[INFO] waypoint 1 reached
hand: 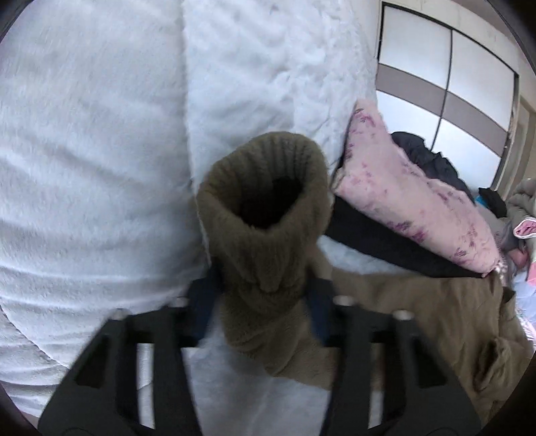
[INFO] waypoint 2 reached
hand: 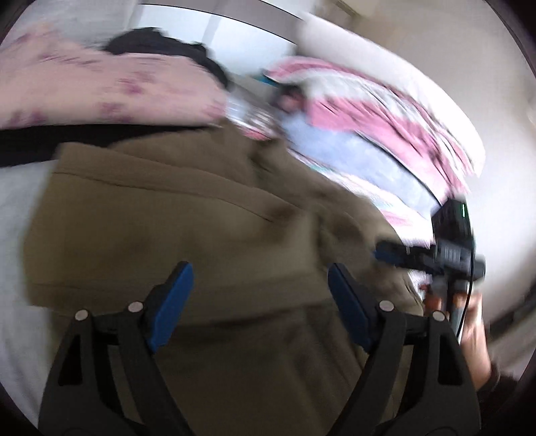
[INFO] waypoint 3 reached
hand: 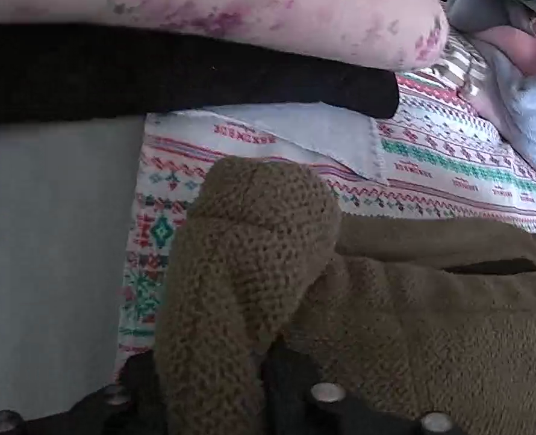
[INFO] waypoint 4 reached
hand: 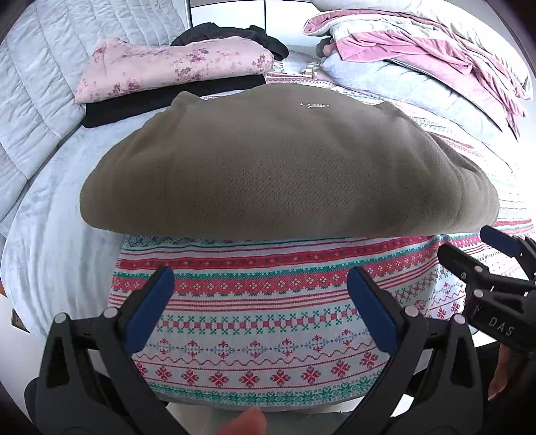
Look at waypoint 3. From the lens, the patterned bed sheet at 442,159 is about 30.4 centimeters away.
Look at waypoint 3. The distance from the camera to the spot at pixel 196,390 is 8.2 centimeters.
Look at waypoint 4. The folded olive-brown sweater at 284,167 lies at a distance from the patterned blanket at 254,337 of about 13.3 centimeters.
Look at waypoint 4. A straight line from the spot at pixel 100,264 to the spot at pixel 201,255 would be 13.1 centimeters long.
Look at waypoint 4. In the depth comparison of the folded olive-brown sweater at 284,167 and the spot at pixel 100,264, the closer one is the folded olive-brown sweater at 284,167.
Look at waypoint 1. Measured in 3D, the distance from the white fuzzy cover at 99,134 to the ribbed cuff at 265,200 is 10.2 centimeters.
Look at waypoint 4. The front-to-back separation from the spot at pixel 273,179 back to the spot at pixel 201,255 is 4.4 centimeters.
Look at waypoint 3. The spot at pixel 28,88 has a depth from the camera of 13.6 centimeters.
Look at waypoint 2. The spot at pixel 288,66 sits 44.3 centimeters from the camera.
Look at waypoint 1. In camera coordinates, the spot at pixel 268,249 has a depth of 8.4 centimeters.
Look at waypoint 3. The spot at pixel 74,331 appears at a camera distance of 11.6 centimeters.
